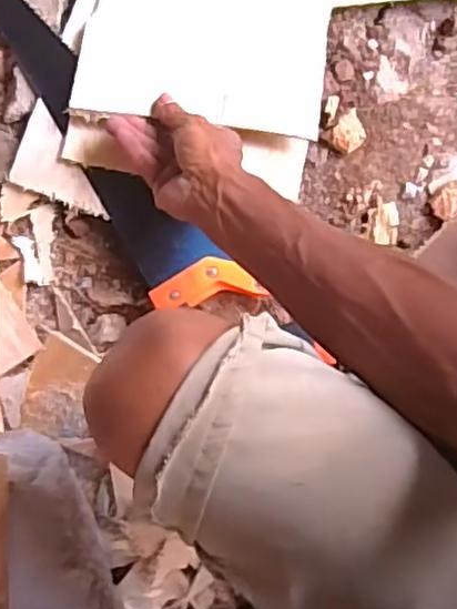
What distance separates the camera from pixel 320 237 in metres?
0.459

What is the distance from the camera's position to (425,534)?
0.393 m

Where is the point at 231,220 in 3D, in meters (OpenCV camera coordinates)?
(0.001, -0.061, 0.502)

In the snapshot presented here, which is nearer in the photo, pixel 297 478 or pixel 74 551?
pixel 297 478

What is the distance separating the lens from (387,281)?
425 mm

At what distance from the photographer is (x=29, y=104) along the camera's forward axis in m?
0.618

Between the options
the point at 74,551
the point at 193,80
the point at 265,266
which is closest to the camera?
the point at 265,266

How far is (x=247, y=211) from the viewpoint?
1.627 feet

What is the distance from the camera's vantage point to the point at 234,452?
37.3 centimetres

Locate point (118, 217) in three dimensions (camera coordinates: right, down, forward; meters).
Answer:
(-0.101, -0.079, 0.619)

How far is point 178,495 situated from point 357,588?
10.1 centimetres

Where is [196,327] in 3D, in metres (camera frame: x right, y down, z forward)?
(-0.020, 0.013, 0.408)

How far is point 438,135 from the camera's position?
0.686 m

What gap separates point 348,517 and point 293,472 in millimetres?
37

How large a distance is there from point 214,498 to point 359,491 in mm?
75

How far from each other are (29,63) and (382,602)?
503 mm

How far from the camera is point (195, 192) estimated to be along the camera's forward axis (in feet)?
1.712

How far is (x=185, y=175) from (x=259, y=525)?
26.5 cm

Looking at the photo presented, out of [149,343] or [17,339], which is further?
[17,339]

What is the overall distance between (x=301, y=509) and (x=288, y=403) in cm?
5.3

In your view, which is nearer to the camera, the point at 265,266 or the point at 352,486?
the point at 352,486

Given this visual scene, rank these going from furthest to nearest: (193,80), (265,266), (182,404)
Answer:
1. (193,80)
2. (265,266)
3. (182,404)

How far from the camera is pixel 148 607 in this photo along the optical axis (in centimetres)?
66.0
